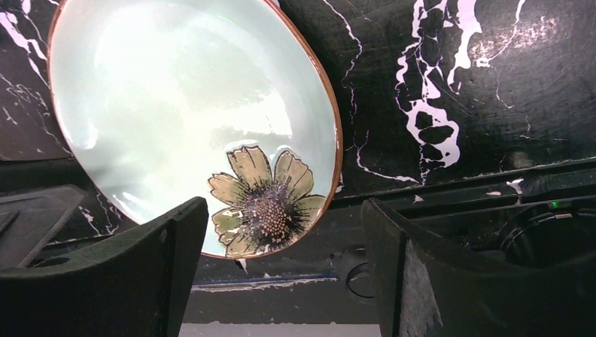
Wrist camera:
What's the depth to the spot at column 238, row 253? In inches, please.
9.5 inches.

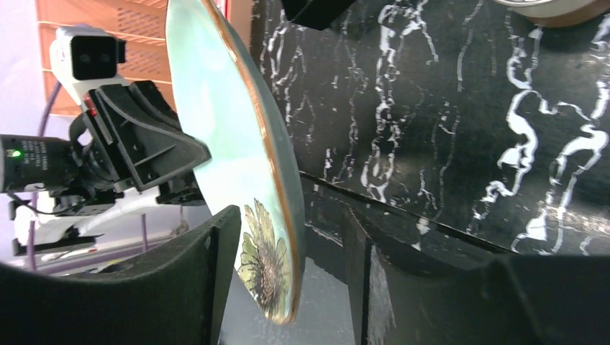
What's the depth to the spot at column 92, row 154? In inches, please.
12.3 inches.

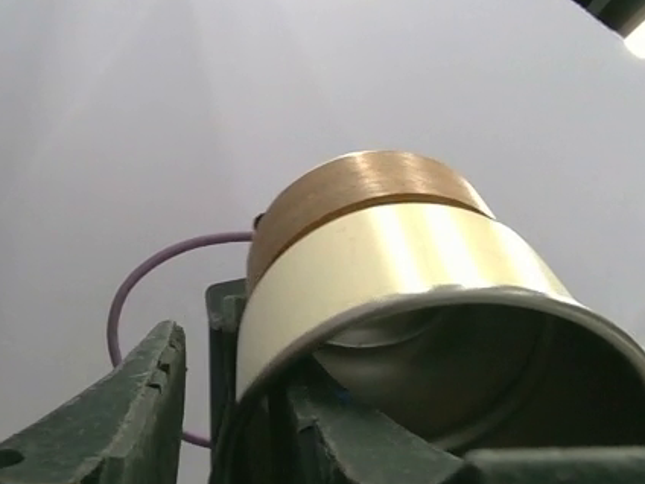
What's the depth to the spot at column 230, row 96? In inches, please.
34.4 inches.

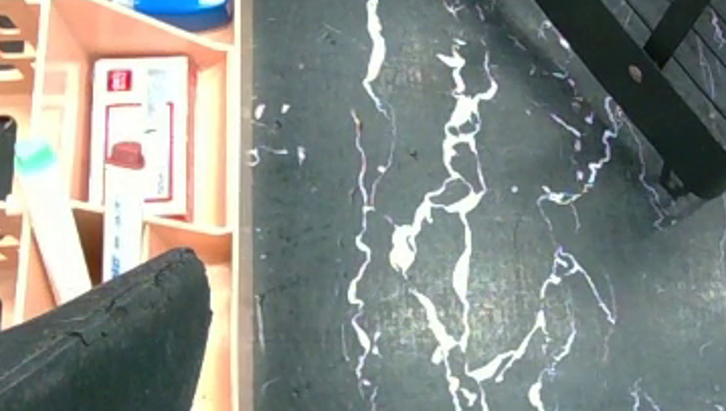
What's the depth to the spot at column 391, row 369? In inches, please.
14.8 inches.

